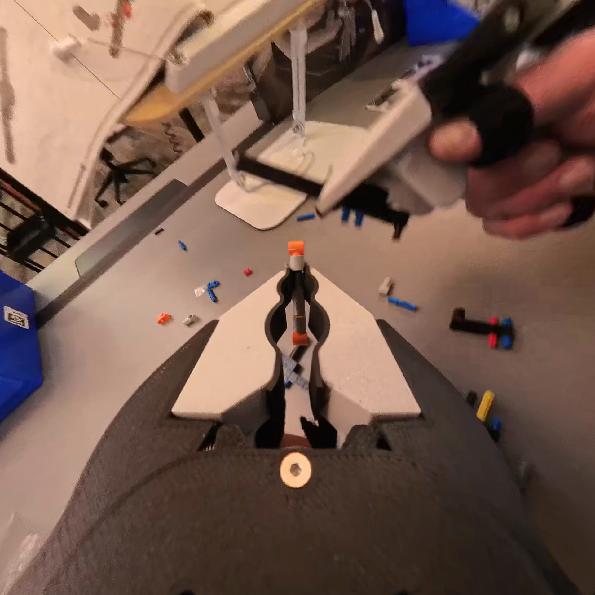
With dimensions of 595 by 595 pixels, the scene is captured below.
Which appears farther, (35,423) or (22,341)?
(22,341)

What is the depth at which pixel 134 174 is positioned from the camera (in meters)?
2.262

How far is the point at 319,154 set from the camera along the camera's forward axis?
382 mm

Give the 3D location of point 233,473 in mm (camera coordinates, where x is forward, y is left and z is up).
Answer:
(49, 13, -34)

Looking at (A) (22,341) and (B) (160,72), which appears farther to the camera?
(A) (22,341)

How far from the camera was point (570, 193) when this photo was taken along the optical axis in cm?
13.0

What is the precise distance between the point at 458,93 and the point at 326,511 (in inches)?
6.17

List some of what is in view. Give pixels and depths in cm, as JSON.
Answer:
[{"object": "orange-tipped grey axle", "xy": [297, 297], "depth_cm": 13.5}]

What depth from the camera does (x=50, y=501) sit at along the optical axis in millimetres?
242

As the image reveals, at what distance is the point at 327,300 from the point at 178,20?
0.874ft

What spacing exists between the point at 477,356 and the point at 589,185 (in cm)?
11.6

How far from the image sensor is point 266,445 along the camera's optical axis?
0.198m

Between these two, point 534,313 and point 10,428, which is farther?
point 10,428

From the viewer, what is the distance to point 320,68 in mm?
470

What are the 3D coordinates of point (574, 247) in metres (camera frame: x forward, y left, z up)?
(0.200, -0.221, 0.040)

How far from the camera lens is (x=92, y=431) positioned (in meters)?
0.267

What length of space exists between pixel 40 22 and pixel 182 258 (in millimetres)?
239

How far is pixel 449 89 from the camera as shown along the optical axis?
0.107 metres
